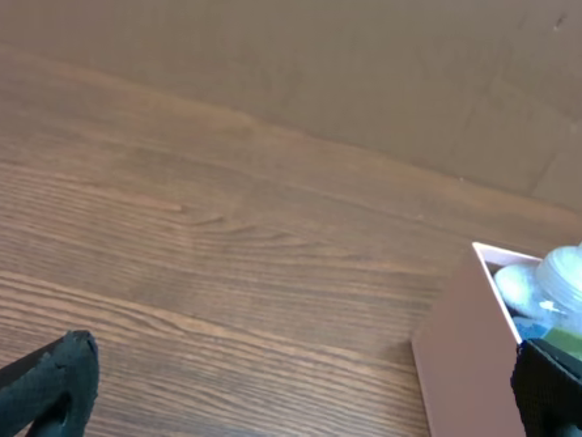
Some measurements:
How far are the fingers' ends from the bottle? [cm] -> 20.7
